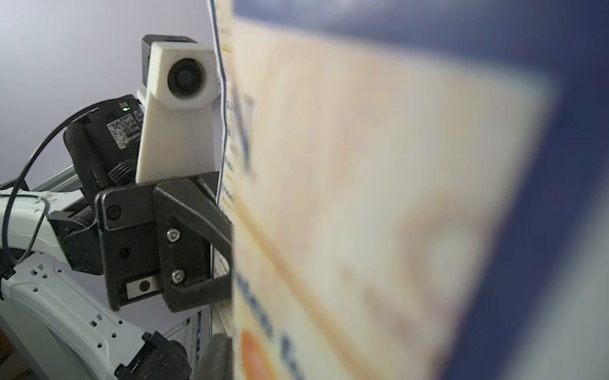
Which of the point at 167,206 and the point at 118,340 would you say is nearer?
the point at 167,206

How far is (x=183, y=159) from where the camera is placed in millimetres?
195

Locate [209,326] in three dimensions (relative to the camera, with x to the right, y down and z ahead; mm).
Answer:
(-200, 260, 687)

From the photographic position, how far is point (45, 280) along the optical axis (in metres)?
0.409

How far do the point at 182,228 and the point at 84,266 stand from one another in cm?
18.3

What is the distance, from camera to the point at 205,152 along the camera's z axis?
20.0cm

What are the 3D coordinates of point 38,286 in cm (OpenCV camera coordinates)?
(-35.1, 11.9, 40.3)

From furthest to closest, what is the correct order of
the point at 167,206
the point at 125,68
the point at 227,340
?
the point at 125,68
the point at 167,206
the point at 227,340

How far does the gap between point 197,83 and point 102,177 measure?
116mm

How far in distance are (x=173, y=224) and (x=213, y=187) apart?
0.028 metres

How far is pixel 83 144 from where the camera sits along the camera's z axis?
8.67 inches

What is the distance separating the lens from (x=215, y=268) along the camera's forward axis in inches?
7.25

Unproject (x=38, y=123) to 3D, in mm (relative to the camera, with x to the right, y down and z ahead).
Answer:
(-528, -122, 582)

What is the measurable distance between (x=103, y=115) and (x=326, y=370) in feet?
0.745

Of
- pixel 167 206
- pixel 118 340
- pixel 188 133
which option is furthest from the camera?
pixel 118 340

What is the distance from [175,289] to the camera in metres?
0.171

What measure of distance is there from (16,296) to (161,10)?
0.520 metres

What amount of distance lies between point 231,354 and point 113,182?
194mm

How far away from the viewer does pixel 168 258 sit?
0.173 m

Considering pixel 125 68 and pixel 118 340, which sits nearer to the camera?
pixel 118 340

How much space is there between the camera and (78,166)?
9.05 inches

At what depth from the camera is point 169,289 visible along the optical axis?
0.174m
